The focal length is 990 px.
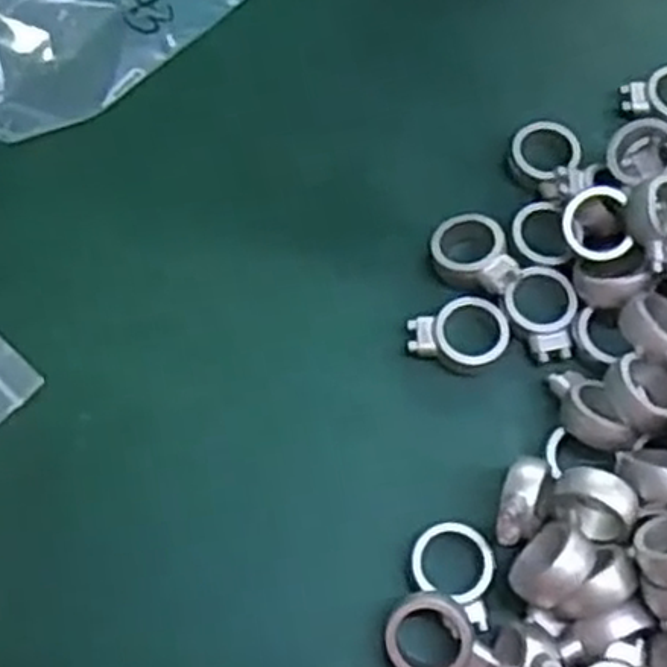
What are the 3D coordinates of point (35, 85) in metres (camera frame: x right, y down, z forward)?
(-0.114, -0.095, 0.378)

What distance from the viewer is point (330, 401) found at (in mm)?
344

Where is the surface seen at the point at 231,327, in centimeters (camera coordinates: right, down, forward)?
(-3.6, -0.2, 35.2)

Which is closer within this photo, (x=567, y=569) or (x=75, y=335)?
(x=567, y=569)

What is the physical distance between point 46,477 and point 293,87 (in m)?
0.178

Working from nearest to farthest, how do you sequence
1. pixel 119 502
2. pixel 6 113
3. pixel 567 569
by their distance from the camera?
pixel 567 569 < pixel 119 502 < pixel 6 113

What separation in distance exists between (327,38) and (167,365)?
0.151m

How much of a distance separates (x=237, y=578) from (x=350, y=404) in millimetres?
70

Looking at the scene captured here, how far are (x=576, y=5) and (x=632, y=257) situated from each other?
0.419 ft

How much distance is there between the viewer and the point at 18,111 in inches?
14.74

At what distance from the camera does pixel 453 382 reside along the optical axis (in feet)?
1.133

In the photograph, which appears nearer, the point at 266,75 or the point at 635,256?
the point at 635,256

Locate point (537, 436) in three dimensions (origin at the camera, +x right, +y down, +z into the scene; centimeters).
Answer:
(6.9, 3.5, 33.8)

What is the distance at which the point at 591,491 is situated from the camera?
30.2 cm

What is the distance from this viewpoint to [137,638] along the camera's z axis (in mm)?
311

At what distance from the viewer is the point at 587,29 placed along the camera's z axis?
1.322 feet

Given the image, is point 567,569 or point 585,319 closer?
point 567,569

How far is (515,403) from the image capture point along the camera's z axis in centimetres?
34.2

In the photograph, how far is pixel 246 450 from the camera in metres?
0.336

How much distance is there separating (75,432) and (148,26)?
0.163 meters

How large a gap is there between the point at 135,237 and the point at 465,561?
16.3 centimetres

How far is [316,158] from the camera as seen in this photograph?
0.379 m

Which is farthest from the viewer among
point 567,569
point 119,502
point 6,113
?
point 6,113
